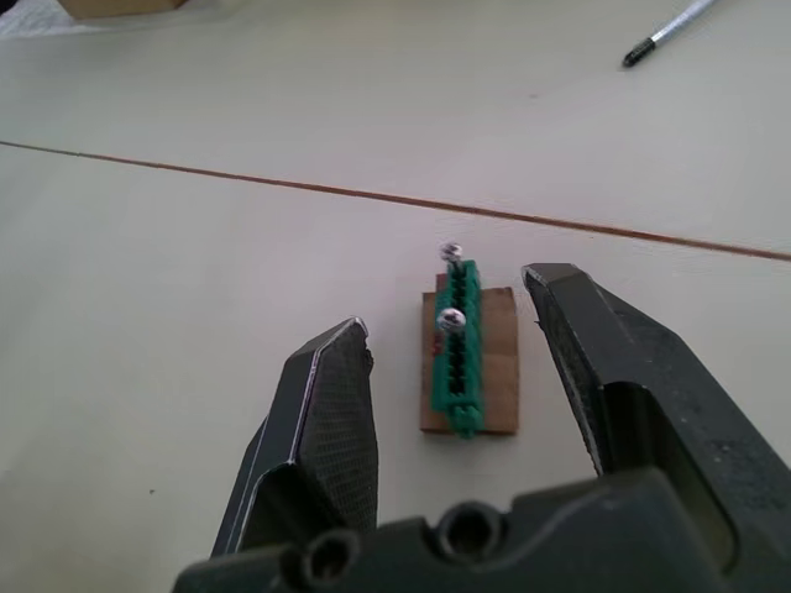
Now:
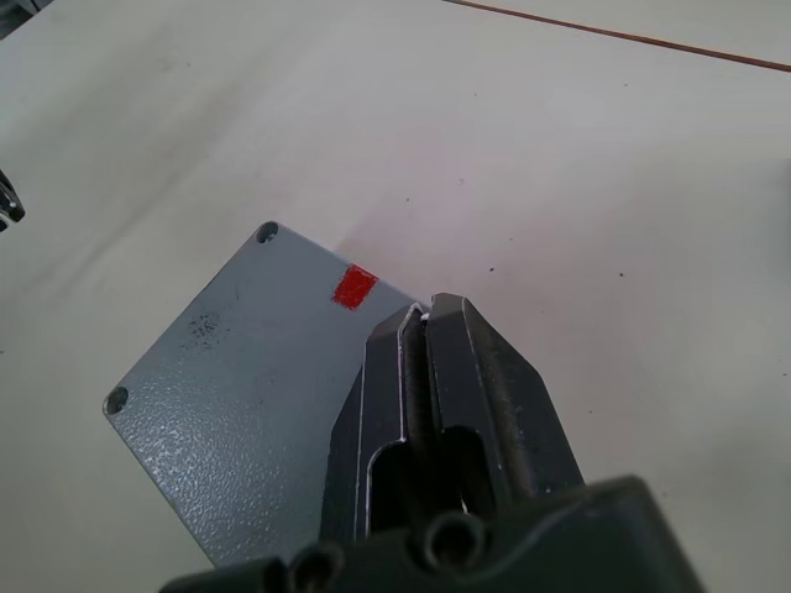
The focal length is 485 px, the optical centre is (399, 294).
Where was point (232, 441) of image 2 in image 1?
out of view
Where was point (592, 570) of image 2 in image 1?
on the gripper
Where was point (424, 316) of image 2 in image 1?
on the gripper
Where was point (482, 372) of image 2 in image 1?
on the gripper
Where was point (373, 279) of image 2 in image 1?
moved
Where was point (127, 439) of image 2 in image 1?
out of view
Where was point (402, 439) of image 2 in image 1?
on the gripper
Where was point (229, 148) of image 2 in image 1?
out of view
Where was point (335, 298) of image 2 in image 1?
moved
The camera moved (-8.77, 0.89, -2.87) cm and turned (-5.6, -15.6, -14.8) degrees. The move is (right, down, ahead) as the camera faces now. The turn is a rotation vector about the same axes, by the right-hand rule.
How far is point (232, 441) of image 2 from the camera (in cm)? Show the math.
Same point in image 1: out of view, so can't triangulate
Depth by eye ≈ 9.7 cm
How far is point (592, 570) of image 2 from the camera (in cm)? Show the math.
Same point in image 1: it moves with the camera, so can't triangulate
Depth by eye ≈ 4.2 cm
